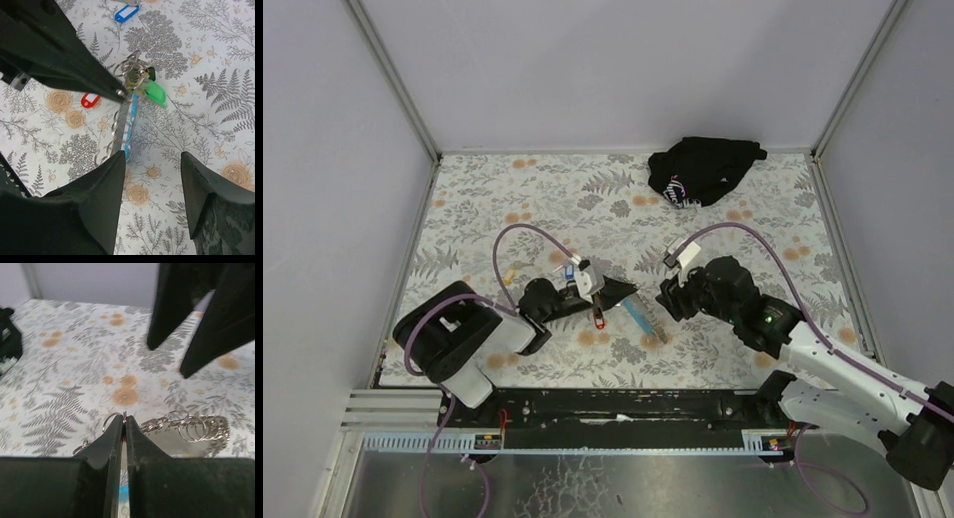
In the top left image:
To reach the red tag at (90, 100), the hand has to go left.
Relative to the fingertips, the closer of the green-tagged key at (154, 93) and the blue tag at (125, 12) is the green-tagged key.
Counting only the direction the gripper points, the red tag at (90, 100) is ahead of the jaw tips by 15.6 centimeters.
